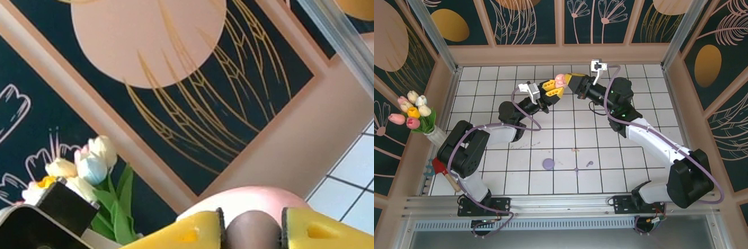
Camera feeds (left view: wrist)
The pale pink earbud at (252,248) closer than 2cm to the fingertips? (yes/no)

yes

